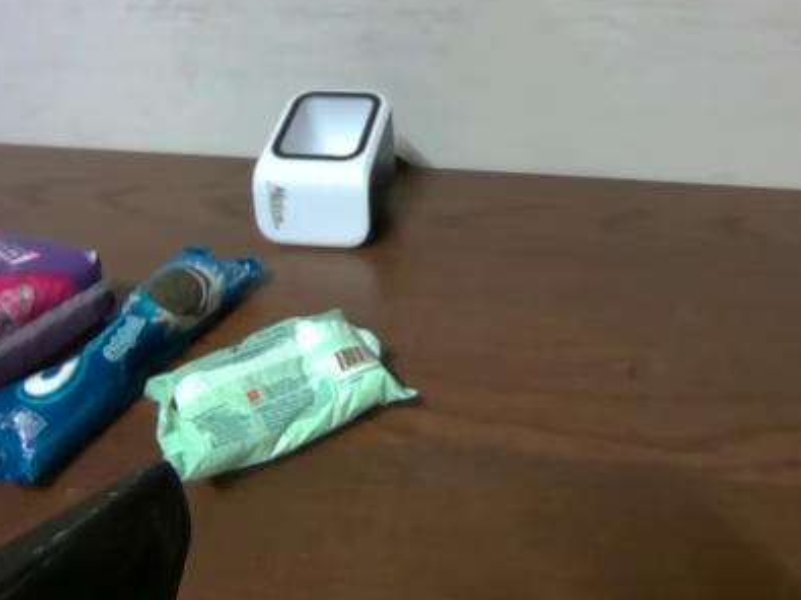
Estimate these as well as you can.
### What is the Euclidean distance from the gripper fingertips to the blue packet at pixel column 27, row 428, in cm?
The distance from the fingertips to the blue packet is 30.5 centimetres.

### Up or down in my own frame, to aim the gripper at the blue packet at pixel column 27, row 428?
In the gripper frame, the vertical direction toward the blue packet at pixel column 27, row 428 is down.

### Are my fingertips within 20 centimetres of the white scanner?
no

